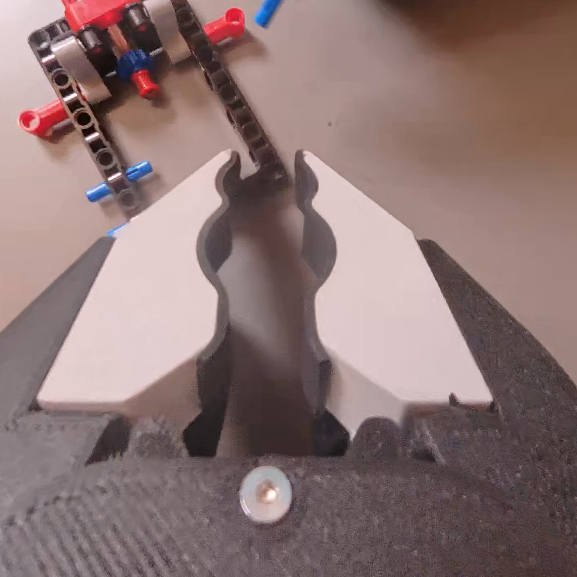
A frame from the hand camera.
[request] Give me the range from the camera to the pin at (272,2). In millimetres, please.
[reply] 112
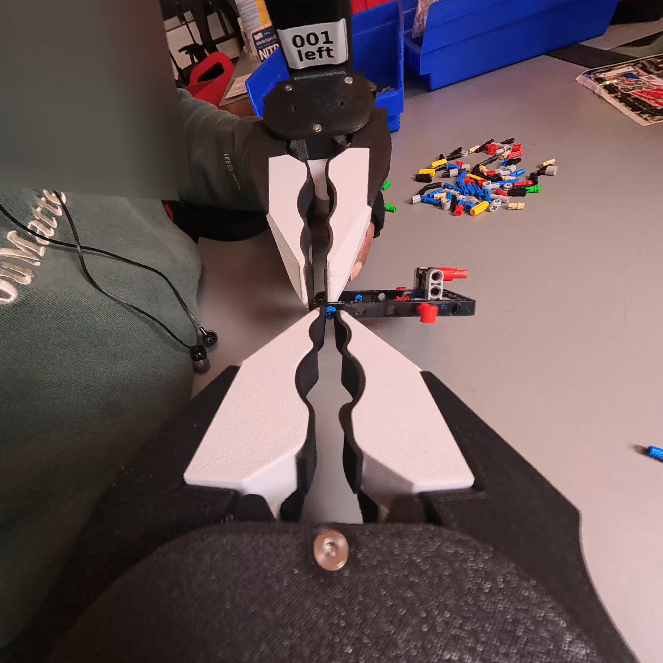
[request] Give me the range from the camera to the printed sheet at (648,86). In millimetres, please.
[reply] 343
